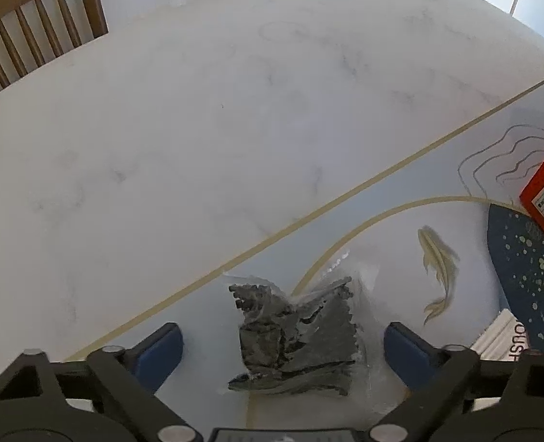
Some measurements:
Report the depth value at the surface at 288,264.
About 164 mm
Estimate how far from the lens the surface at 154,282 is.
About 160 mm
Looking at this photo, what's the depth of the surface at 332,253?
About 167 mm
What's nearer the camera in this picture, the surface at 140,150 or the surface at 163,394?
The surface at 163,394
From this vantage point, how far off is the surface at 521,26?
About 326 mm
Calculate the distance from the surface at 154,282 to the surface at 332,253.
About 85 mm
How far does the surface at 185,48 lie from the point of view of this shot?
About 265 mm
